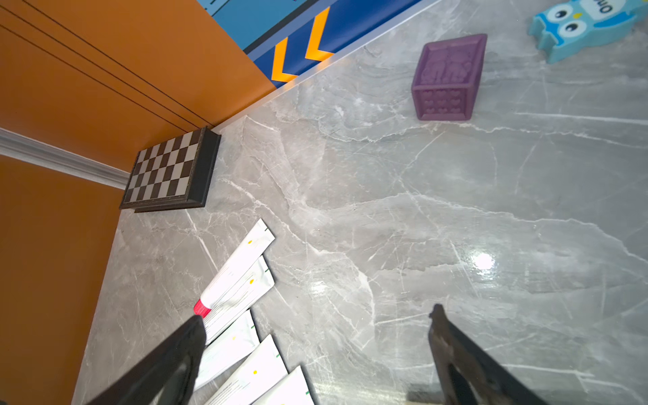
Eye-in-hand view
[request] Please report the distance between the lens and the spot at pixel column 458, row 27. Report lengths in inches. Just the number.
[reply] 12
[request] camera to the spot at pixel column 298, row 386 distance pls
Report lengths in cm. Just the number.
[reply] 26
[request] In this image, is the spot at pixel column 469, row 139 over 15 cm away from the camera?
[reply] yep
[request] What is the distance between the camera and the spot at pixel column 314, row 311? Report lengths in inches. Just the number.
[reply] 11
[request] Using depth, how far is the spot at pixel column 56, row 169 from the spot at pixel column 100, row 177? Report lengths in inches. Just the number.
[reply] 4
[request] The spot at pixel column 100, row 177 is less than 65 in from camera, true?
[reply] yep
